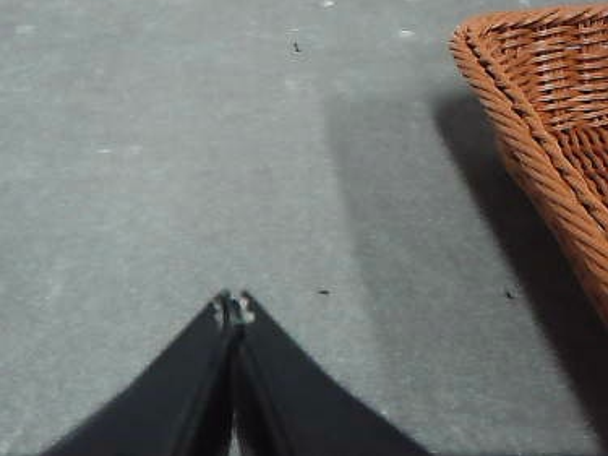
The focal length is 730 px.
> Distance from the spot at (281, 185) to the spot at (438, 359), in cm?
As the crow flies, the spot at (438, 359) to the spot at (281, 185) is 12.6 centimetres.
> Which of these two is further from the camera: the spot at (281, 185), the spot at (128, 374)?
Measured from the camera, the farther of the spot at (281, 185) and the spot at (128, 374) is the spot at (281, 185).
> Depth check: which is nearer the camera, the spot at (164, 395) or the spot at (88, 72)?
Of the spot at (164, 395) and the spot at (88, 72), the one in front from the camera's view is the spot at (164, 395).
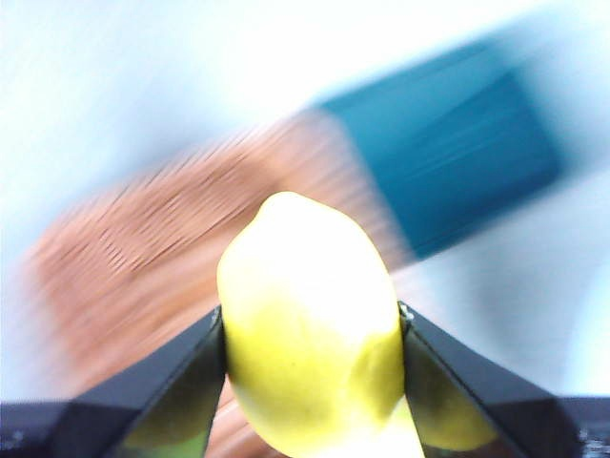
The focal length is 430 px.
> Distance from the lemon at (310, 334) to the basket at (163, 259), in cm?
As the crow flies, the basket at (163, 259) to the lemon at (310, 334) is 24.1 centimetres.
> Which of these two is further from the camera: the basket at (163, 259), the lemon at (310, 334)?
Measured from the camera, the farther of the basket at (163, 259) and the lemon at (310, 334) is the basket.
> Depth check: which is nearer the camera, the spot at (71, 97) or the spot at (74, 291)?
Of the spot at (71, 97) and the spot at (74, 291), the one in front from the camera's view is the spot at (74, 291).
